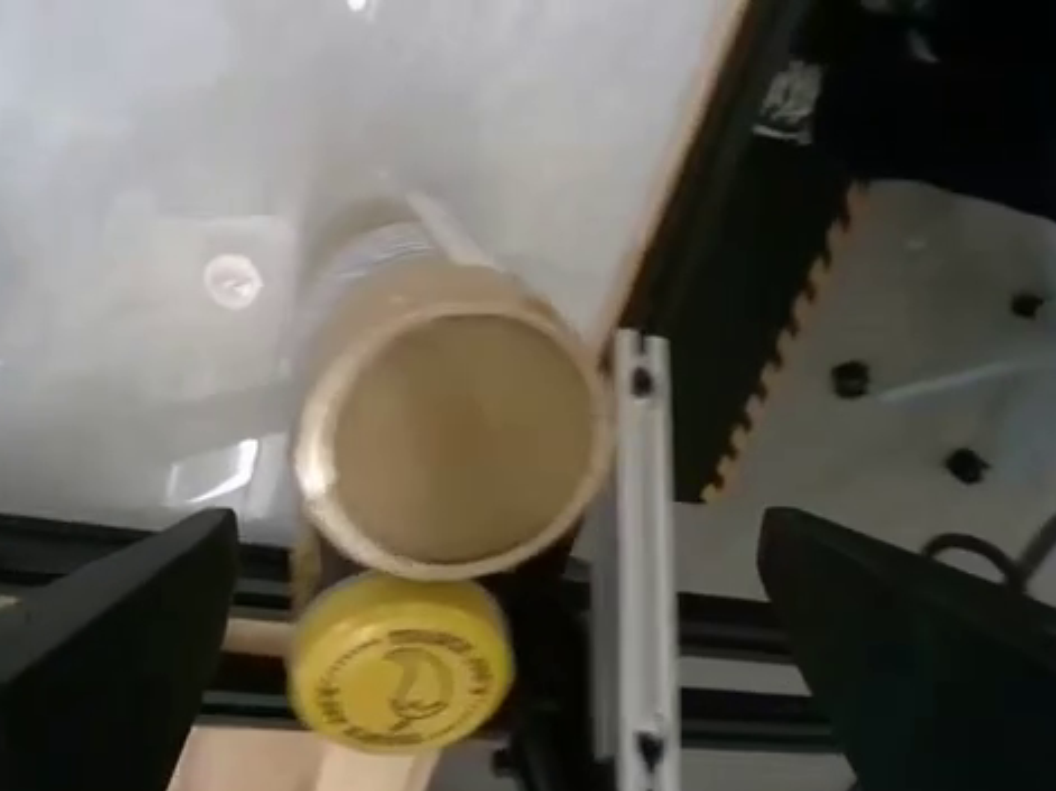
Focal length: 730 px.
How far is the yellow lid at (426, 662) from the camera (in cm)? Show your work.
Actual span ≈ 4.9 cm
Edge pixels: (285, 662), (512, 662)
Apparent span = 512 − 285 = 227 px
Distance = focal length × actual span ÷ apparent span = 730 × 4.9 ÷ 227 = 15.8 cm
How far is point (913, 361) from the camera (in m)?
1.313
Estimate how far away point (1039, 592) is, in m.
1.677
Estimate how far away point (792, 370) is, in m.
1.277
